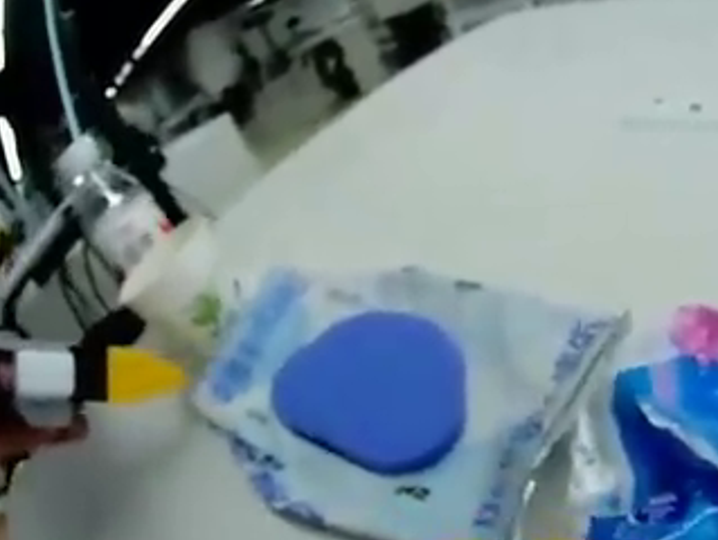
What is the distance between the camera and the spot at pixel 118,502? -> 25.8 cm
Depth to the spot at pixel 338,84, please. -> 427.2 cm
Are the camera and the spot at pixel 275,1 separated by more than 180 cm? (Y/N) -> Y
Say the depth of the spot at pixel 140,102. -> 461.1 cm
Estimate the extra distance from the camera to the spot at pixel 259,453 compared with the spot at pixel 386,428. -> 3.0 cm
